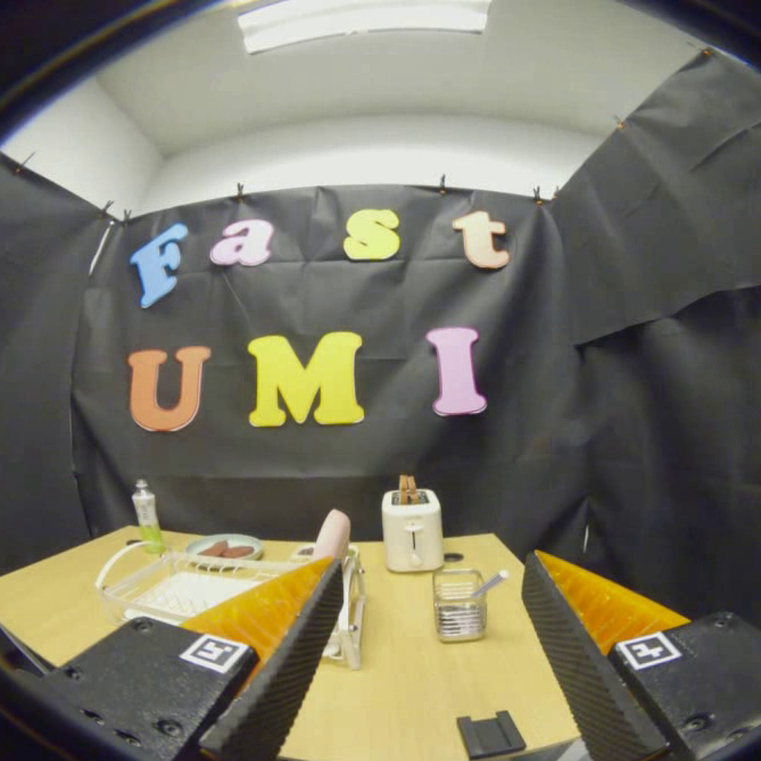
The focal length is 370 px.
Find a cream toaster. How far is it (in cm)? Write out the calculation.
Pixel: (411, 519)
Opposite edges: (383, 532), (441, 529)
Size in pixels = √((441 - 383)² + (532 - 529)²) = 58 px
Real size ≈ 11.8 cm
Depth = focal length · real size / size in pixels = 370 · 11.8 / 58 = 75.3 cm
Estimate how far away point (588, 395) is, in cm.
109.8
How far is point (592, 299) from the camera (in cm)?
100.9
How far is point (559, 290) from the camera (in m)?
1.139
